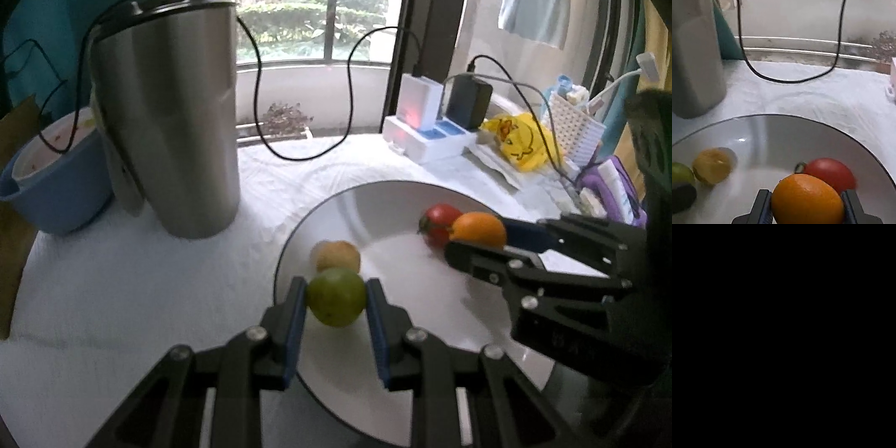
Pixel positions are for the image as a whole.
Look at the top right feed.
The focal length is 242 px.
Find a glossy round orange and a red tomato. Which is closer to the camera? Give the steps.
Glossy round orange: pixel (807, 209), depth ≈ 10.0 cm
Red tomato: pixel (832, 172), depth ≈ 13.8 cm
Compare the depths: 10.0 < 13.8
Closer to the camera: glossy round orange
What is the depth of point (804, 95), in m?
0.25
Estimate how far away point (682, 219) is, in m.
0.14
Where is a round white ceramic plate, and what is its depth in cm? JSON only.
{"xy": [887, 190], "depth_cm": 12.8}
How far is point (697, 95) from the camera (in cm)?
21.9
